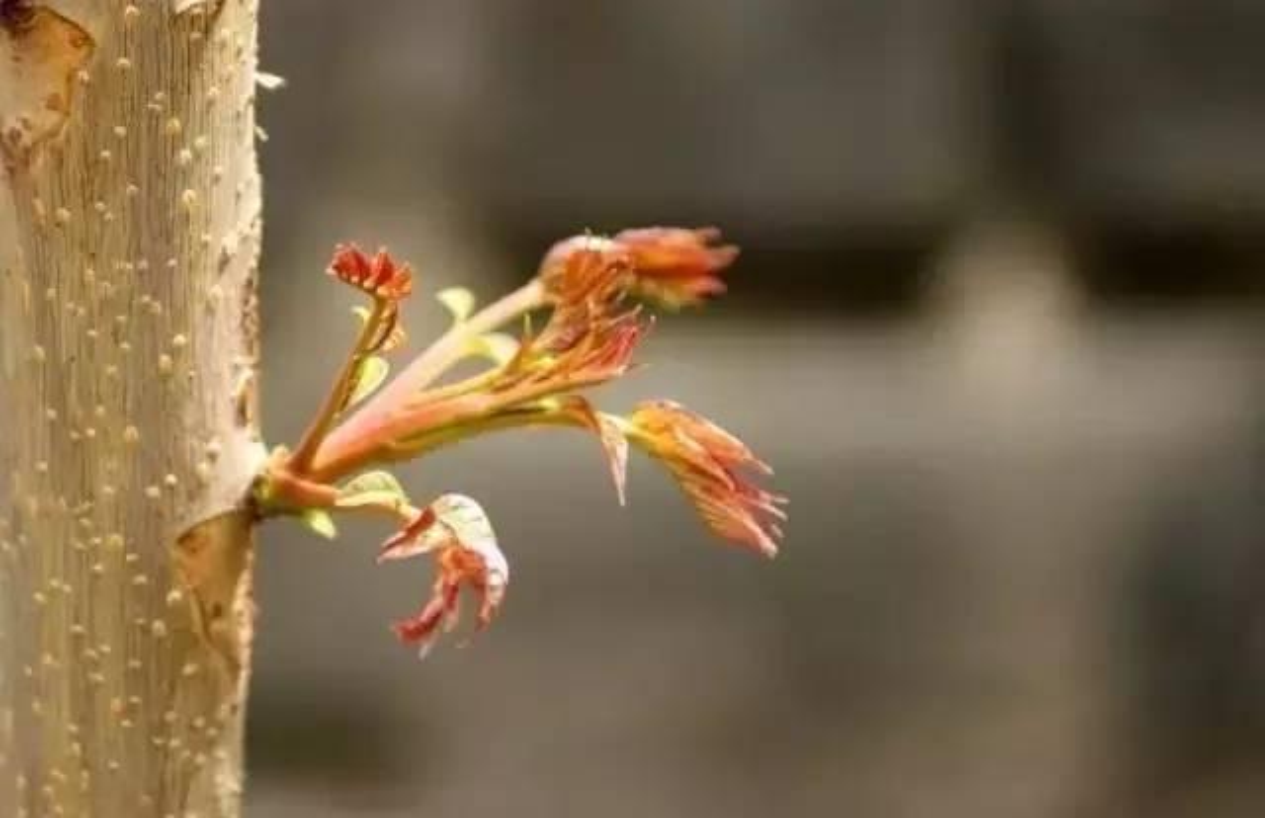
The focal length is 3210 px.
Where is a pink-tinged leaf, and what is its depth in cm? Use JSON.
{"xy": [453, 566], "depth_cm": 39.4}
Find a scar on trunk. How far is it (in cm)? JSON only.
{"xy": [220, 585], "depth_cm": 42.5}
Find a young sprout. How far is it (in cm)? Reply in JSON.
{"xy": [512, 402], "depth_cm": 41.4}
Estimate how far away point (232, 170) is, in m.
0.416
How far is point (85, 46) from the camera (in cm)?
40.1
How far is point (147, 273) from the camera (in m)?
0.409
